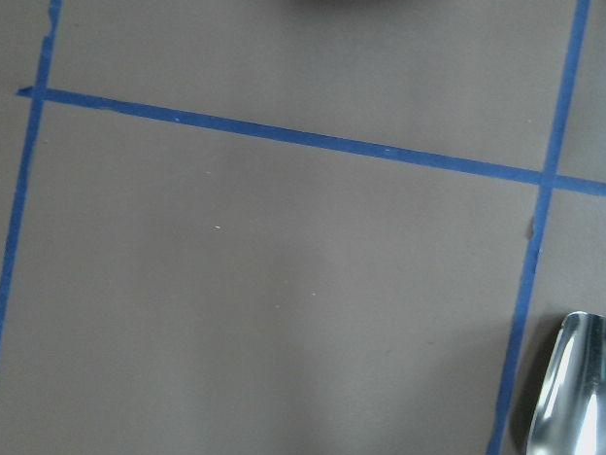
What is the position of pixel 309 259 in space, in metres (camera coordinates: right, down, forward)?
(0.005, 0.024, 0.348)

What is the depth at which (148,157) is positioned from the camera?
35.1 centimetres

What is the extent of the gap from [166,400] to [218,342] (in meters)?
0.06

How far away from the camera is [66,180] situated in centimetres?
35.4

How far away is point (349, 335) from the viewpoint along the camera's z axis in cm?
34.8

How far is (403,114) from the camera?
34.2 centimetres

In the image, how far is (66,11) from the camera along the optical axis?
351 millimetres

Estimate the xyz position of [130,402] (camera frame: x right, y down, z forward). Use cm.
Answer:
(-13.6, 13.8, 35.6)

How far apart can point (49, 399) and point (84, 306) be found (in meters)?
0.08

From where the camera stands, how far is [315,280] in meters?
0.35

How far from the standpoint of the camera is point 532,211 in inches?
13.38

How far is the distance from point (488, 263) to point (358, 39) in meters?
0.20

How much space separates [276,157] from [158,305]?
148 mm

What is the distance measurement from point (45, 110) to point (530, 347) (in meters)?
0.42

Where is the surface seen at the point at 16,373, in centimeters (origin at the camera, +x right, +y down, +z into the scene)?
(-23.0, 11.7, 36.0)

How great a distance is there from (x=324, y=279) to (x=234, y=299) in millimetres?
72

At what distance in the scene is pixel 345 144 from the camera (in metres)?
0.34

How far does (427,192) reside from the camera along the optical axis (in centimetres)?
34.3
